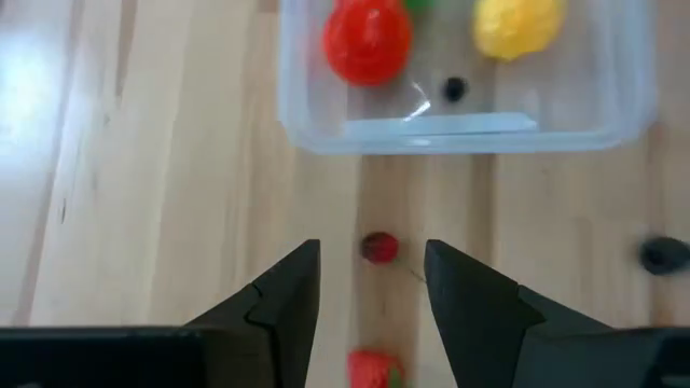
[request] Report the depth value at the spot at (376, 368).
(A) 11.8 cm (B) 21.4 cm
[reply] (B)
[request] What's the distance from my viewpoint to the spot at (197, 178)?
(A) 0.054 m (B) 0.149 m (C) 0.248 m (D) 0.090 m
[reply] (C)
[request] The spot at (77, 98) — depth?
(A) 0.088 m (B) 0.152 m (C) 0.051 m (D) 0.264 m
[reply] (D)
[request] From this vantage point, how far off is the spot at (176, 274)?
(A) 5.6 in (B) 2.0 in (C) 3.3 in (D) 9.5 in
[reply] (D)
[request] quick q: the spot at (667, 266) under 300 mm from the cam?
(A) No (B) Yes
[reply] (B)
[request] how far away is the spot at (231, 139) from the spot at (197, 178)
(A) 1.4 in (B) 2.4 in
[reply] (A)
